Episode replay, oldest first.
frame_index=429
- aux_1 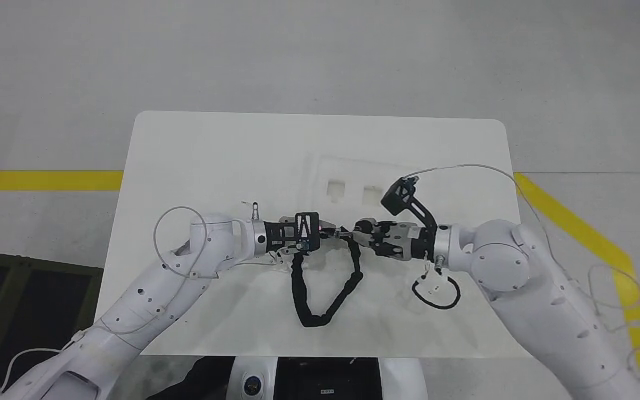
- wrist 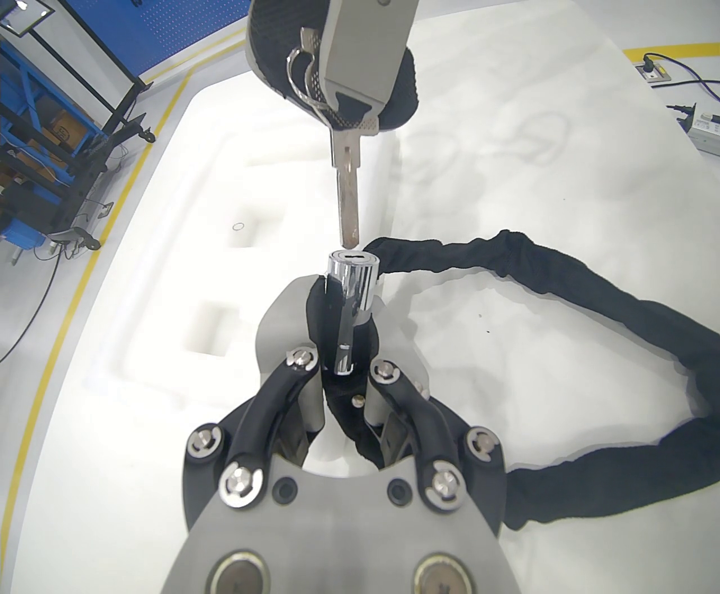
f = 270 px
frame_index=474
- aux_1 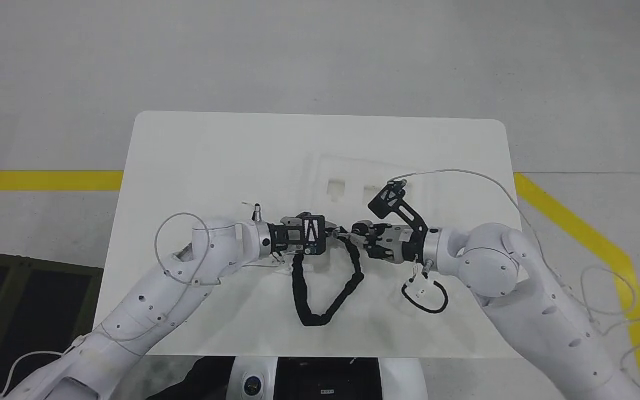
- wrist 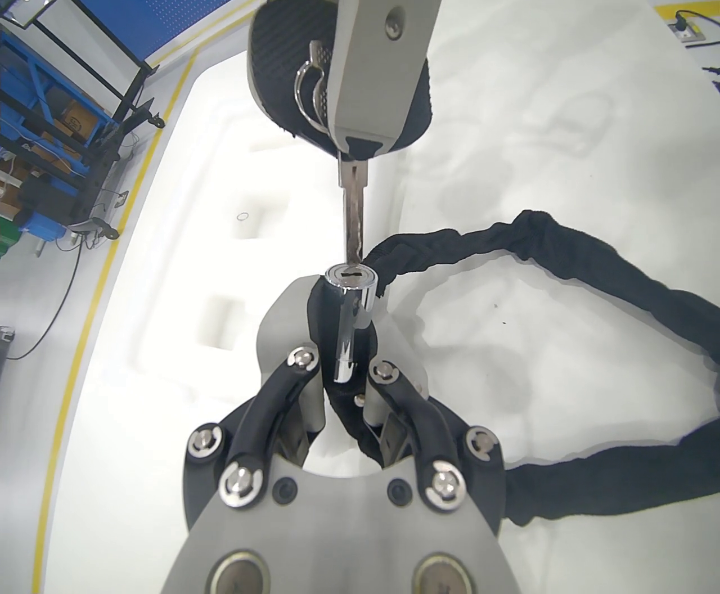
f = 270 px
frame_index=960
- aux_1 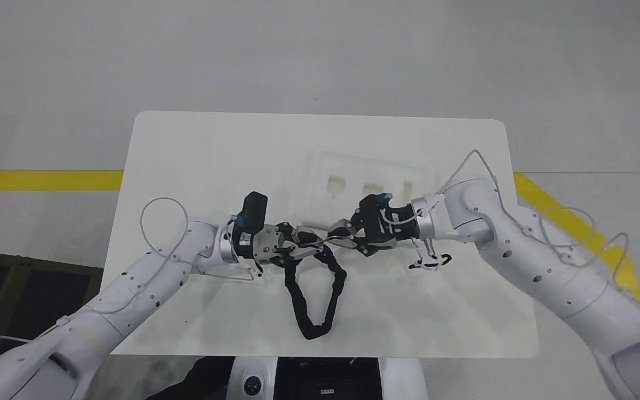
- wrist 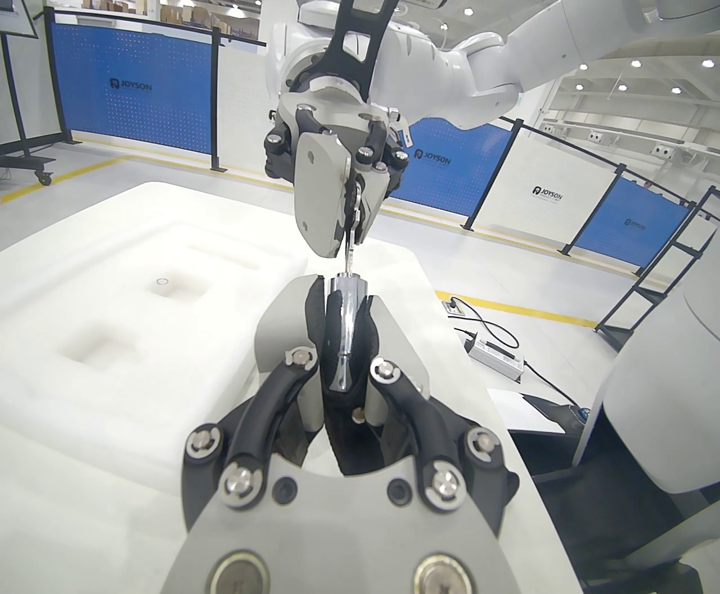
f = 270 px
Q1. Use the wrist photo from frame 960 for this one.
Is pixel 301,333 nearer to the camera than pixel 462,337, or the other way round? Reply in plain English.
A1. Pixel 301,333.

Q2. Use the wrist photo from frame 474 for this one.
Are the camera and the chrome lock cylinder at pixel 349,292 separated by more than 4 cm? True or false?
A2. True.

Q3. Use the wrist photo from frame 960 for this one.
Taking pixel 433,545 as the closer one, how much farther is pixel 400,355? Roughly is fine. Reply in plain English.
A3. by 4 cm

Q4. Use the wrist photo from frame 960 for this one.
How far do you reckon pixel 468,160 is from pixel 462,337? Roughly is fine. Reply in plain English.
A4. Roughly 229 cm.

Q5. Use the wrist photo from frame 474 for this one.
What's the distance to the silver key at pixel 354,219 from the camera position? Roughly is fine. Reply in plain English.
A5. Estimated at 10 cm.

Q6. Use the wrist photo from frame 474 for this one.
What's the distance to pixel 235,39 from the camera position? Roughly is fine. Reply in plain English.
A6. About 203 cm.

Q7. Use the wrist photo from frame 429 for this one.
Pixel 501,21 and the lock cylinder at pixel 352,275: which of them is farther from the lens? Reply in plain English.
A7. Pixel 501,21, I'd say.

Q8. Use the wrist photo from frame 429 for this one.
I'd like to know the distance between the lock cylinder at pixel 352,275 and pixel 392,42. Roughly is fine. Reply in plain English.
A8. 7 cm or so.

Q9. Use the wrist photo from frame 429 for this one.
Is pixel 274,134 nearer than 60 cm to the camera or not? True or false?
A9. True.

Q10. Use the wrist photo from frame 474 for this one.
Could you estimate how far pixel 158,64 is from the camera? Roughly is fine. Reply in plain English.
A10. It's 260 cm away.

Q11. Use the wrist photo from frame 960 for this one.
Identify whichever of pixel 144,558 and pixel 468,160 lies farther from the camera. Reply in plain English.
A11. Pixel 468,160 is the more distant one.

